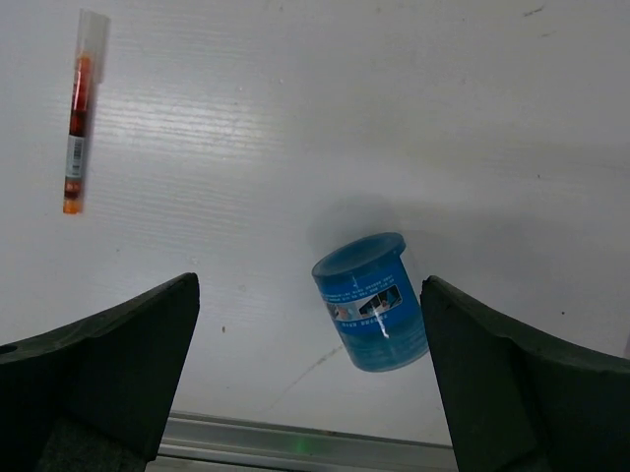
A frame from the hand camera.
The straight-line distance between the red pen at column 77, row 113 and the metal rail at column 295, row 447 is 31.1 centimetres.
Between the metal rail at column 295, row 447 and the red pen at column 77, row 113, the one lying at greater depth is the metal rail.
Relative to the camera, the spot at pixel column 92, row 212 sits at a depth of 28.9 centimetres.
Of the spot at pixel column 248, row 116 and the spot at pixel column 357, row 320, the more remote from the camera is the spot at pixel column 248, row 116.
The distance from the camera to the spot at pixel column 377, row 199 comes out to 27.8 centimetres.
